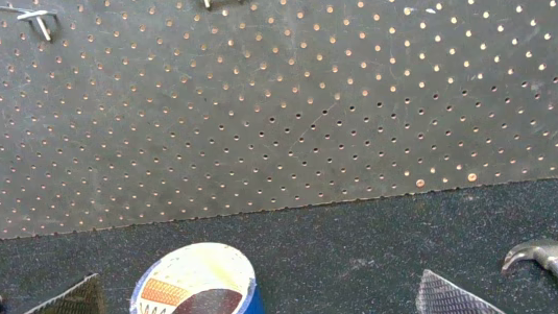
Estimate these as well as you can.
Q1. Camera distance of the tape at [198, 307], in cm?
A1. In this image, the depth of the tape at [198, 307] is roughly 27.0cm.

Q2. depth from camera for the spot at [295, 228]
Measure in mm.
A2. Relative to the camera, the spot at [295, 228] sits at a depth of 343mm.

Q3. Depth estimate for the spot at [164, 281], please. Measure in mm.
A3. The distance from the camera to the spot at [164, 281] is 254mm.

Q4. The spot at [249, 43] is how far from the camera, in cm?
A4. In camera coordinates, the spot at [249, 43] has a depth of 30.6cm.

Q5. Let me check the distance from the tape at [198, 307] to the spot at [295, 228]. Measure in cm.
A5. The tape at [198, 307] and the spot at [295, 228] sit about 12.1cm from each other.

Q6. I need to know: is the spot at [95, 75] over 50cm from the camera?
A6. No.

